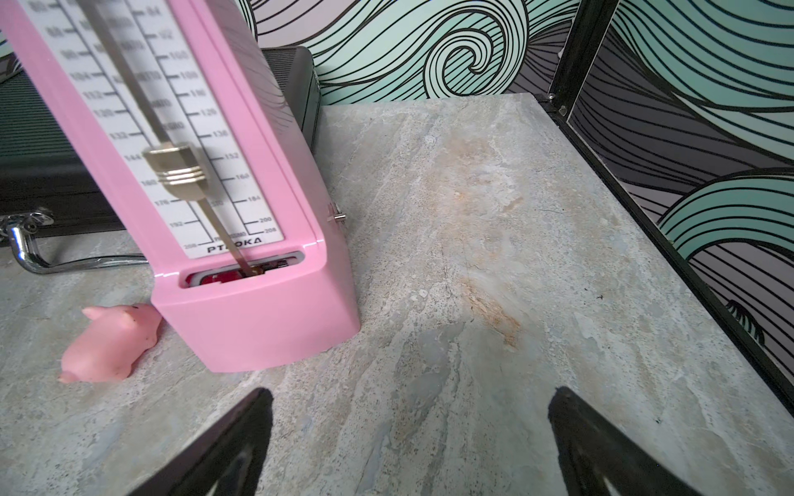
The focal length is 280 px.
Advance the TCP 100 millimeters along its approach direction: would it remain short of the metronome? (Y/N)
N
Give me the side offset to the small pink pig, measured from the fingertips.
175 millimeters left, approximately.
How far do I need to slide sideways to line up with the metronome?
About 89 millimeters left.
